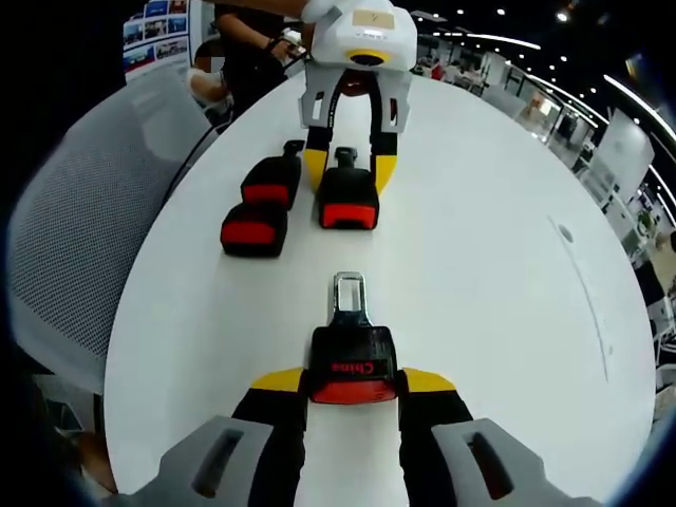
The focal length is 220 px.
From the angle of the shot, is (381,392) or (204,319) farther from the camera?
(204,319)

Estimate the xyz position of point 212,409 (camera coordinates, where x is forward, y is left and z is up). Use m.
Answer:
(0.107, 0.089, -0.100)

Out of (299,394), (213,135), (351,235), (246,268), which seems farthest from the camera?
(213,135)

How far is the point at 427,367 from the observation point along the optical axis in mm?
136

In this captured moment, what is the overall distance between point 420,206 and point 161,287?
0.896 ft

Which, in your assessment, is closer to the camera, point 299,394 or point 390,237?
point 299,394

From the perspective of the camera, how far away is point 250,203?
179 millimetres

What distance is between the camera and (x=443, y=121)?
0.424 m

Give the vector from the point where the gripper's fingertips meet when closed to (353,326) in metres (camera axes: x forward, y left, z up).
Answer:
(0.003, -0.001, 0.023)

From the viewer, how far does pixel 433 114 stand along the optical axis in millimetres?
453

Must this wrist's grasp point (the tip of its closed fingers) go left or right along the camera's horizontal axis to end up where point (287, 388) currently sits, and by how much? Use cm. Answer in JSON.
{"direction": "left", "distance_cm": 2.8}

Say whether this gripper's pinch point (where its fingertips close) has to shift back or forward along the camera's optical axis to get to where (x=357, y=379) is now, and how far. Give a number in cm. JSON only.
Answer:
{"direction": "back", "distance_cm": 2.1}

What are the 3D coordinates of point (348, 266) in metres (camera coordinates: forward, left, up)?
(0.178, -0.002, -0.004)

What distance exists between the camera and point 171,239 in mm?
183

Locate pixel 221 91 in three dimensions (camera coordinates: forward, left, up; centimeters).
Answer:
(110.6, 91.8, 125.9)

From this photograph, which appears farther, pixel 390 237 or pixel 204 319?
pixel 390 237

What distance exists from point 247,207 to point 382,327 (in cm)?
13.8

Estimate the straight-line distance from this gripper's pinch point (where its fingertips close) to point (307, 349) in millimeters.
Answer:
32

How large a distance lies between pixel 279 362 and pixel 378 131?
8.28 inches

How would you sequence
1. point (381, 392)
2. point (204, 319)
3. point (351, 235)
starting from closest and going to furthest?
1. point (381, 392)
2. point (204, 319)
3. point (351, 235)

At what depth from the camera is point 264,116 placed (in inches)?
14.51

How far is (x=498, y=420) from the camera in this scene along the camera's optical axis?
107mm

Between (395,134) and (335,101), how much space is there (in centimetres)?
6.5

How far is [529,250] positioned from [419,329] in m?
0.193

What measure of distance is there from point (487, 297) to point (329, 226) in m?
0.156

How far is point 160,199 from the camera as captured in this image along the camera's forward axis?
0.221m

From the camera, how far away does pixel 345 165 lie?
24.8 cm
